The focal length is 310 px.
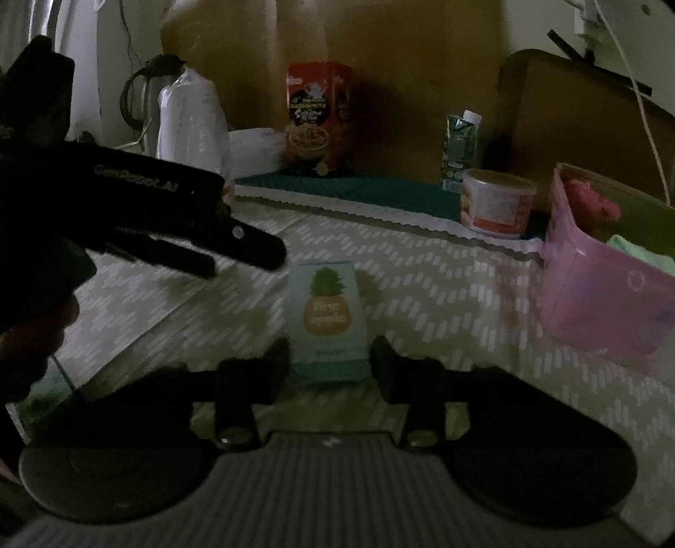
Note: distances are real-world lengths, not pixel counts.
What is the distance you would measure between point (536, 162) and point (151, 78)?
0.737m

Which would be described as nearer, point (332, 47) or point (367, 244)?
point (367, 244)

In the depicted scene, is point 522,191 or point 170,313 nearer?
point 170,313

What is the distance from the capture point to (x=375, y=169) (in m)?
0.535

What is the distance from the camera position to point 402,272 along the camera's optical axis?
22.2cm

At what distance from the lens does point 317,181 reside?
1.448ft

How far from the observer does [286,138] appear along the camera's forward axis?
0.466m

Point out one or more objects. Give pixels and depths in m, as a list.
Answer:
- patterned tablecloth [443,295]: 0.199 m
- green carton [462,145]: 0.401 m
- round tub [498,202]: 0.266 m
- red cereal box [316,114]: 0.427 m
- kettle [143,97]: 0.496 m
- teal mat [358,187]: 0.418 m

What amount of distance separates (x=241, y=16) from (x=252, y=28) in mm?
48

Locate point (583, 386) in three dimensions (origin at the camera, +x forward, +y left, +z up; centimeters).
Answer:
(12.3, -14.1, -6.4)

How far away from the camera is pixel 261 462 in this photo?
0.160 feet

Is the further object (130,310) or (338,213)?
(338,213)

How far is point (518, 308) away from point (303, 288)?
0.141m

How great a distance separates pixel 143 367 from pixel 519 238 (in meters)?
0.339

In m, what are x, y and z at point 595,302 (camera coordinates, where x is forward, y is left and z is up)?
(0.130, -0.151, -0.018)

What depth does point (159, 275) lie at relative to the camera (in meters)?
0.224

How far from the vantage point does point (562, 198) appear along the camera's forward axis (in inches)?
7.48

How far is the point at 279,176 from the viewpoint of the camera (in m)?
0.471
